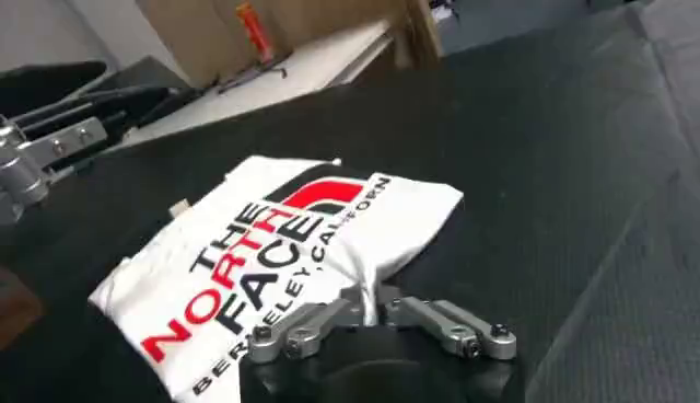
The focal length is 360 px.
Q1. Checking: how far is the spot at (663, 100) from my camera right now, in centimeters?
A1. 25.6

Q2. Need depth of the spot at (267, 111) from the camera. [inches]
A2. 29.7

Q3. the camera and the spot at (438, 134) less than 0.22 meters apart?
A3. No

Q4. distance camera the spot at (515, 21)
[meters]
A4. 3.160

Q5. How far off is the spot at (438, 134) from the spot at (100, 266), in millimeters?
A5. 466

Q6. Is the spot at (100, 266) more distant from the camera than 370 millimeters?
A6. Yes

